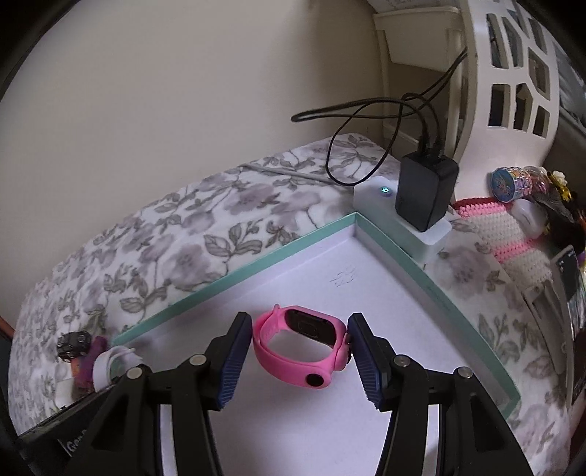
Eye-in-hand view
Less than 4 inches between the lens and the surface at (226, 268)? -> No
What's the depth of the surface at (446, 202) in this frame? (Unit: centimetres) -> 17.1 centimetres
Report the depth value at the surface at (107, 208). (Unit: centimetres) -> 35.7 centimetres
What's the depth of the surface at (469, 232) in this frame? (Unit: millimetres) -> 211 millimetres
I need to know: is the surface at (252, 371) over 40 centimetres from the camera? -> No
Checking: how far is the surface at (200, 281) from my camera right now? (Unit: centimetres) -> 23.5 centimetres
